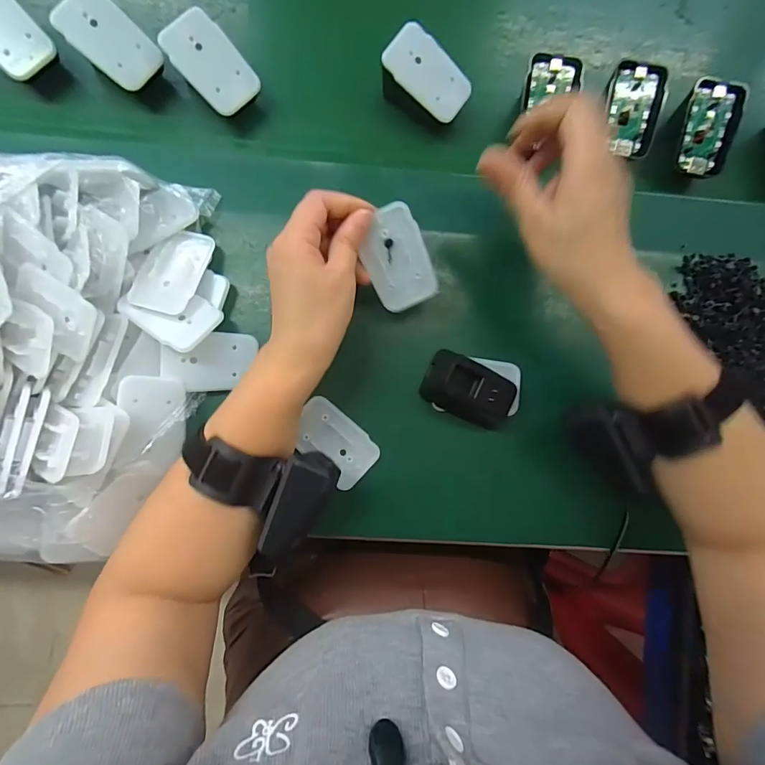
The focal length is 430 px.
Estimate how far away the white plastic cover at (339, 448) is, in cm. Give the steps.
Edge pixels: (304, 406), (370, 469)
Physical size ≈ 7.1 cm
Apparent size = √((370 - 304)² + (469 - 406)²) = 91 px
Depth = focal length · physical size / apparent size = 430 · 7.1 / 91 = 33.5 cm
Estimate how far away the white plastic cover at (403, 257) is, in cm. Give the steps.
Edge pixels: (375, 210), (418, 304)
Physical size ≈ 7.4 cm
Apparent size = √((418 - 375)² + (304 - 210)²) = 103 px
Depth = focal length · physical size / apparent size = 430 · 7.4 / 103 = 30.9 cm
